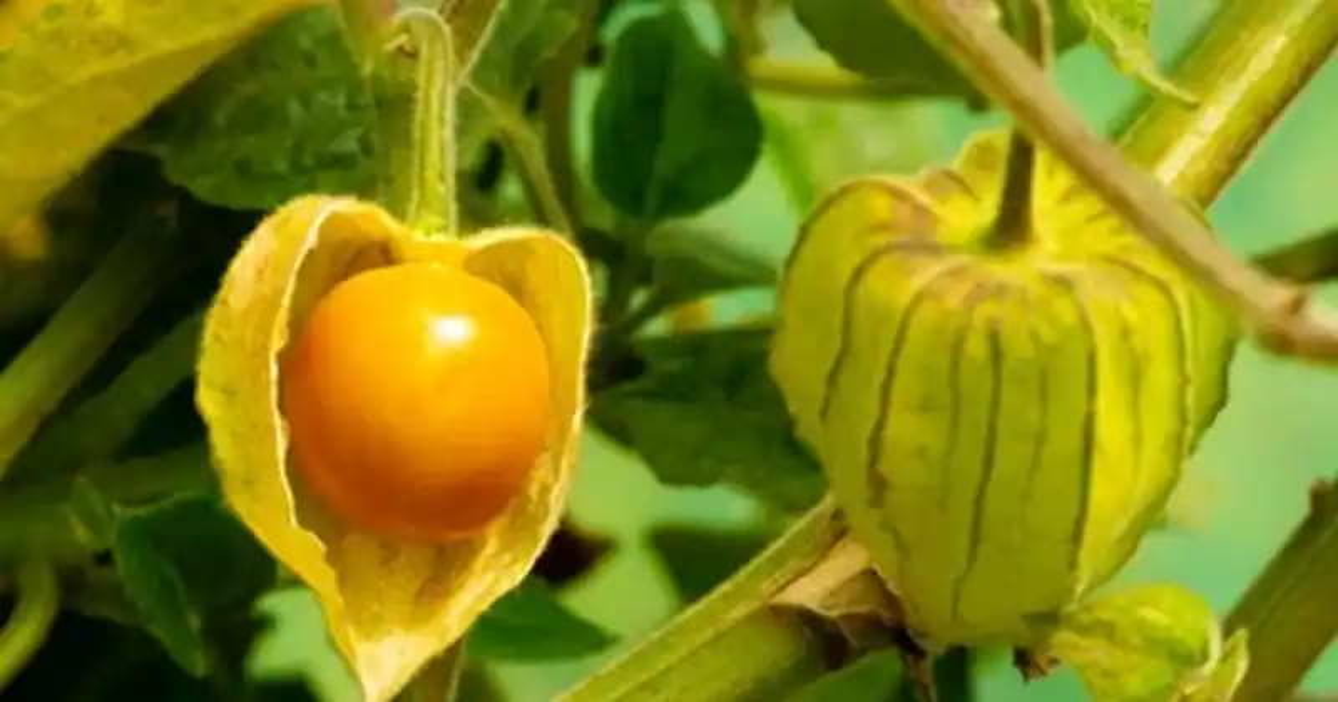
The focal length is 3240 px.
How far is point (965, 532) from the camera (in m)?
0.232
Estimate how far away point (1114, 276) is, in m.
0.225
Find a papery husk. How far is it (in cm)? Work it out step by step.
Position in the image: (995, 388)
Edges: (925, 172), (1056, 624)
Span in the image = √((1056 - 925)² + (624 - 172)²) = 471 px
True span ≈ 3.3 cm
Distance from the camera = focal length × true span / span in the image = 3240 × 3.3 / 471 = 22.7 cm
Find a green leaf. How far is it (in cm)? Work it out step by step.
Position in the image: (711, 418)
Edges: (639, 378), (823, 482)
Span in the image = √((823 - 639)² + (482 - 378)²) = 211 px
True span ≈ 1.9 cm
Distance from the camera = focal length × true span / span in the image = 3240 × 1.9 / 211 = 29.2 cm
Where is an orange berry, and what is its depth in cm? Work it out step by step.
Position in the image: (415, 401)
Edges: (408, 539), (425, 264)
Span in the image = √((425 - 408)² + (539 - 264)²) = 276 px
True span ≈ 1.8 cm
Distance from the camera = focal length × true span / span in the image = 3240 × 1.8 / 276 = 21.1 cm
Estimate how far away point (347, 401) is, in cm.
21.6
